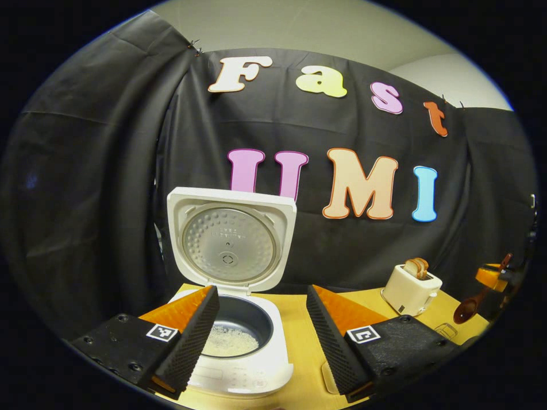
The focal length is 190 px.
> Verify: pixel (245, 323) has smaller depth from the camera than the rice cooker at pixel (243, 343). (Y/N)
N
> Verify: pixel (120, 217) has smaller depth from the camera than pixel (339, 82). (Y/N)
Y
> Verify: pixel (422, 217) has smaller depth from the camera than pixel (227, 266). (Y/N)
N
> Verify: pixel (181, 334) has smaller depth from the camera than pixel (130, 116). (Y/N)
Y
> How far apart are pixel (130, 116) and the rice cooker at pixel (243, 343) in real space, point to point (cm)?
82.1
> Based on this photo, what's the distance between pixel (422, 217) and pixel (339, 82) (cm)?
77.4
